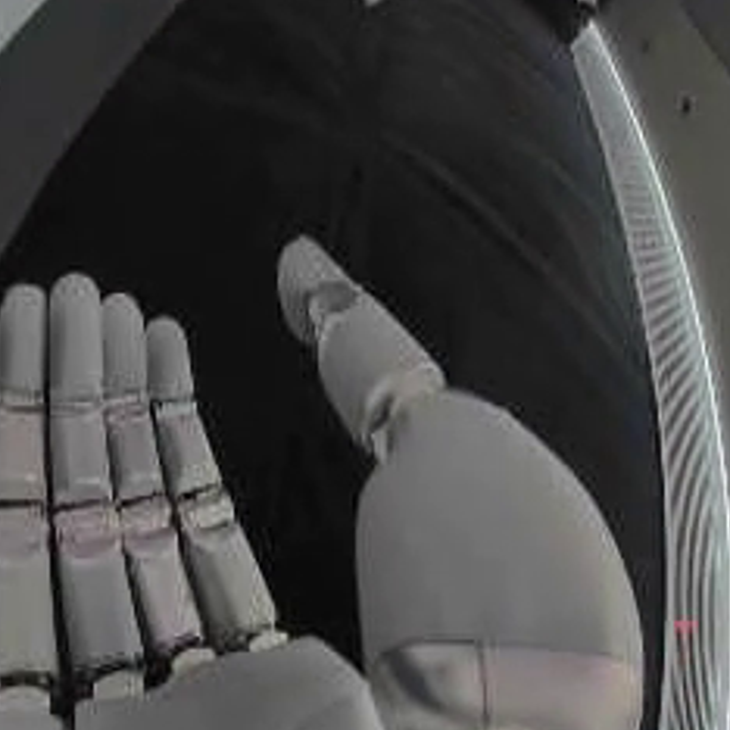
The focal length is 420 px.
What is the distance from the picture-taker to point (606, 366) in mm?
1291

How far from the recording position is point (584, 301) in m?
1.336

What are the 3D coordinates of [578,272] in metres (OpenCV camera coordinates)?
(0.740, -0.256, 1.373)

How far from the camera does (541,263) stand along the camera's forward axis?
124.3 cm

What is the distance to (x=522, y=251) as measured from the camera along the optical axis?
119.8 centimetres

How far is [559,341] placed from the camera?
116.2 cm

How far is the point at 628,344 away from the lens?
1426 mm

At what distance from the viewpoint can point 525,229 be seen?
125.3 cm

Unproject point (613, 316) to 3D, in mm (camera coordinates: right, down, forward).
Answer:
(909, -149, 1426)

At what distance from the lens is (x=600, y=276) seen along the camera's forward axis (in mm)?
1477

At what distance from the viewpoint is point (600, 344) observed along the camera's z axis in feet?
4.300
